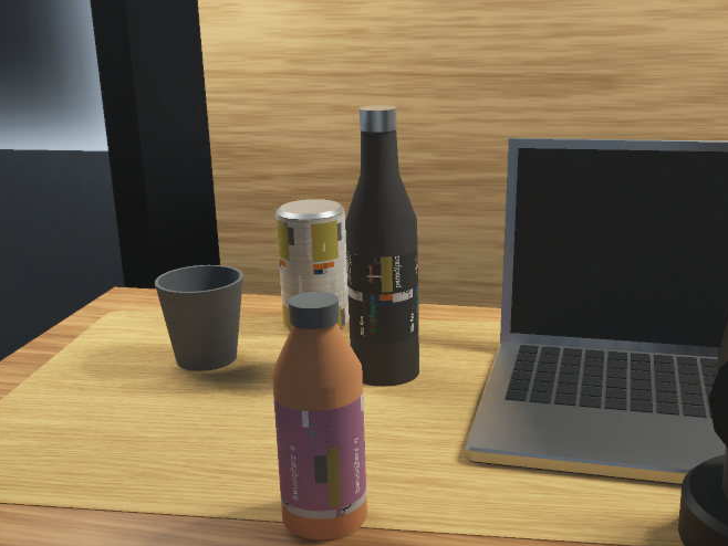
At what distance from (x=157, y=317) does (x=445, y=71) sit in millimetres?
518

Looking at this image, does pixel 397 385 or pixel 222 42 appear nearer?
pixel 397 385

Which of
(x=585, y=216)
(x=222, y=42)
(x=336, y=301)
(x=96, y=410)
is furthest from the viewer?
(x=222, y=42)

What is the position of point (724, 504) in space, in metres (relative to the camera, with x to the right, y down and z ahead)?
(0.208, 0.134, 0.524)

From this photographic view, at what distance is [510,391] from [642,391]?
0.338ft

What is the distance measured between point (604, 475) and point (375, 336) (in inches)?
8.80

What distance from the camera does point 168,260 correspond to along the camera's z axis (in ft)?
8.637

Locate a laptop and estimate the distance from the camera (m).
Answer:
(620, 301), 0.793 m

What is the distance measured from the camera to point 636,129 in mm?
1165

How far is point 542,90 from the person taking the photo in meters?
1.179

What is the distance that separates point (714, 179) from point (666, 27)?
0.428 meters

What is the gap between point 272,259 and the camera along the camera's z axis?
4.432 ft

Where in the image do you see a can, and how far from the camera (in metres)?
(312, 252), 0.856 metres

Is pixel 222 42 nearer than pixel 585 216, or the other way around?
pixel 585 216

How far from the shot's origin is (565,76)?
1.167 meters

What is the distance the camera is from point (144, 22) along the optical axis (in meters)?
2.427

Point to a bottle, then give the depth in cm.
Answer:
(382, 259), 73.5 cm

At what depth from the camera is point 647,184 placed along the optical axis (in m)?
0.778

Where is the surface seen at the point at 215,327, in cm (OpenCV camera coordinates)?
(-13.1, 4.8, 79.9)

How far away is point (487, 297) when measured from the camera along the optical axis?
4.221 feet
